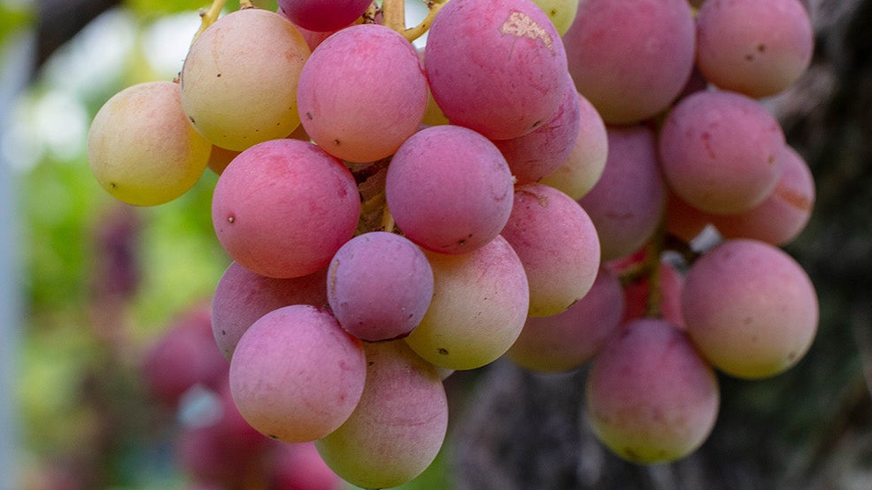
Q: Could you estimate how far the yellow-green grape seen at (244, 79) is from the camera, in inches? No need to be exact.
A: 10 inches
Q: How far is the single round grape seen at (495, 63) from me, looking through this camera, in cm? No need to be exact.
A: 24 centimetres
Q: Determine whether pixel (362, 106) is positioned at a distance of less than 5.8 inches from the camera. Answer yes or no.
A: no
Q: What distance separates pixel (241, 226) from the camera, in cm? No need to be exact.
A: 24 centimetres
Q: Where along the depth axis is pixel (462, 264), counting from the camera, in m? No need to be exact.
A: 0.25 metres
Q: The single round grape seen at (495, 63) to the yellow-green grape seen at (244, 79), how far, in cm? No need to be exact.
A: 4 centimetres
